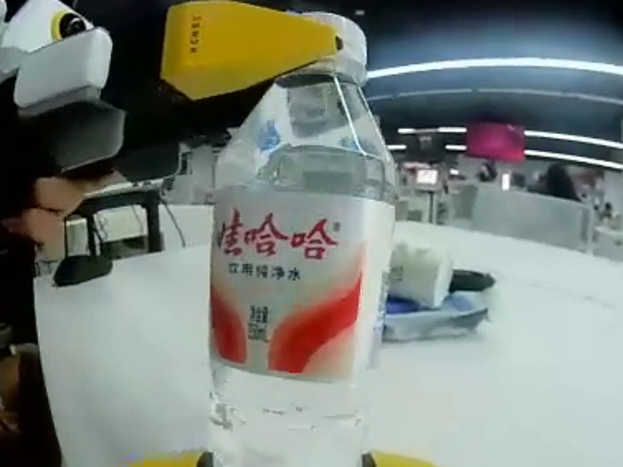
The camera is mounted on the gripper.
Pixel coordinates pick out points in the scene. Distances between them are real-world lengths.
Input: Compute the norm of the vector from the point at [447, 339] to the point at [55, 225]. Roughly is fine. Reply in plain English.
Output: 29 cm or so.
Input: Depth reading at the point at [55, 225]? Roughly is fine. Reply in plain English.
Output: It's 14 cm away.
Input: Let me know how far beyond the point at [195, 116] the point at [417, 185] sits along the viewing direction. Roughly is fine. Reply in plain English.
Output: Depth difference is 425 cm.
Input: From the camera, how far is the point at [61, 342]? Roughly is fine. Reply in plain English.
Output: 25 cm, roughly.
